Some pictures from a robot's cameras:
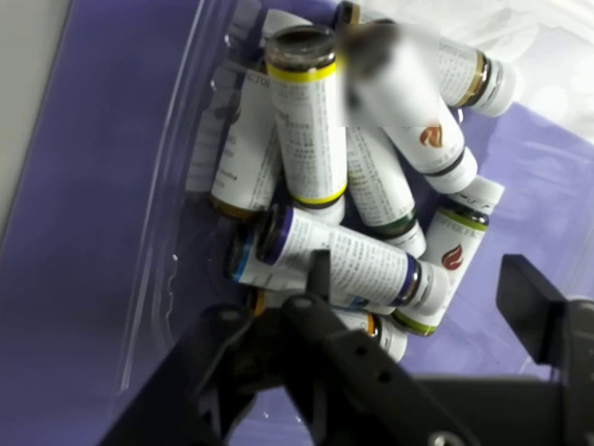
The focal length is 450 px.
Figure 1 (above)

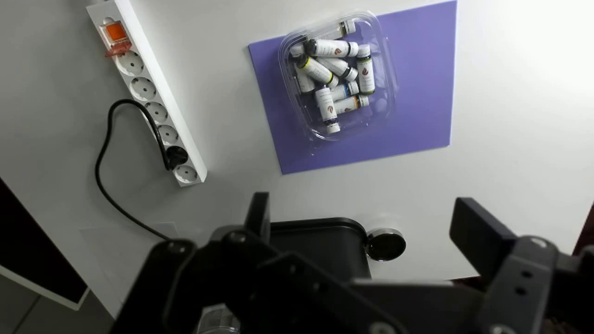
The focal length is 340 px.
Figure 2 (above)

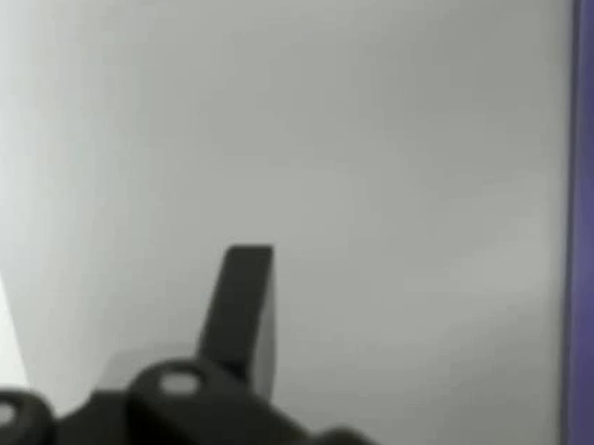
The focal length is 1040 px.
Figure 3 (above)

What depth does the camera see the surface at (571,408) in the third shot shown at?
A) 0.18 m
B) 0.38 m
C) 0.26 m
C

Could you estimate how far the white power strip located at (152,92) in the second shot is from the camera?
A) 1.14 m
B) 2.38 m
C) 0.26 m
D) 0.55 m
D

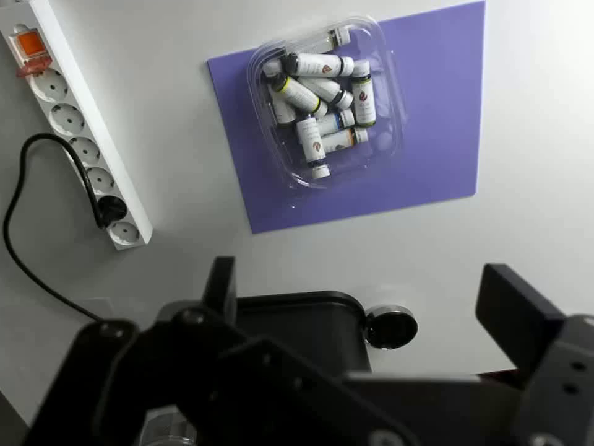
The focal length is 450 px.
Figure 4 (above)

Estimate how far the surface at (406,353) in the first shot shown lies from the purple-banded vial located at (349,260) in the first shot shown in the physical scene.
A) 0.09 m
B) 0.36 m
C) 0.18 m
A

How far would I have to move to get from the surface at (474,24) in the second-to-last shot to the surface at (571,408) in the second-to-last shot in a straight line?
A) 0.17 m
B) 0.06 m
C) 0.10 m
C

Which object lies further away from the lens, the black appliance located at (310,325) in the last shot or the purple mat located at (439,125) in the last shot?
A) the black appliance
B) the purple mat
A

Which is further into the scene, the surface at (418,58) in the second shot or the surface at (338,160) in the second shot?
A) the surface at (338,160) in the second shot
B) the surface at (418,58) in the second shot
A

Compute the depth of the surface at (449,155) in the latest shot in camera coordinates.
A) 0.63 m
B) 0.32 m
A

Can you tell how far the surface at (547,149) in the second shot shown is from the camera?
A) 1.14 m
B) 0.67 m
B

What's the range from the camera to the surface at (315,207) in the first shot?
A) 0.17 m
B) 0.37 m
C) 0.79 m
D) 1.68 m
A

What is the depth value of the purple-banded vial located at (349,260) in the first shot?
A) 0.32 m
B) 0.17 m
B

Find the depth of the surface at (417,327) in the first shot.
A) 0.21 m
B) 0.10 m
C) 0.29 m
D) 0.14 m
A

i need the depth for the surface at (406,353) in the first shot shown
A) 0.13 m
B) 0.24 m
B

